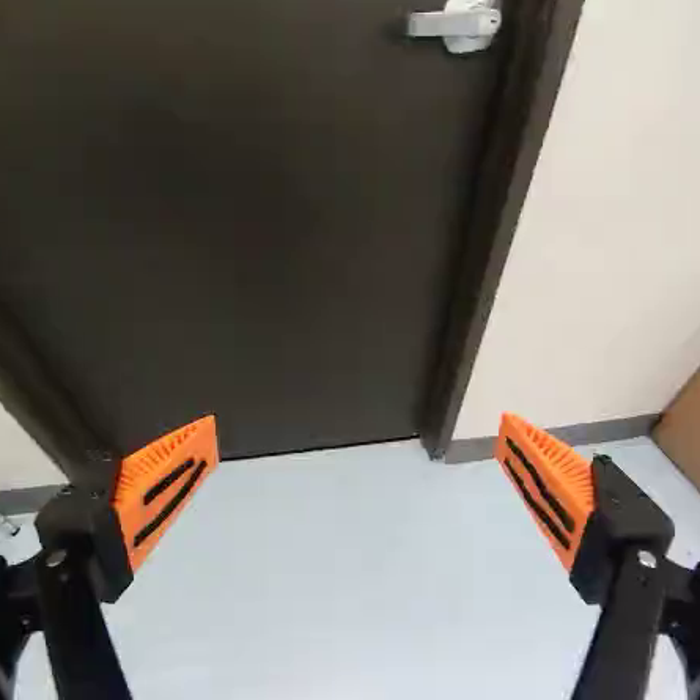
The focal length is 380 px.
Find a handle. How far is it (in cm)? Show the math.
Position in the image: (461, 19)
Edge pixels: (408, 17), (501, 17)
Size in pixels = 501 − 408 = 93 px
Real size ≈ 11.6 cm
Distance = focal length × real size / size in pixels = 380 × 11.6 / 93 = 47.4 cm
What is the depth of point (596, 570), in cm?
11.1
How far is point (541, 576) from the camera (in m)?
0.847
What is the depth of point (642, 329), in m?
0.921
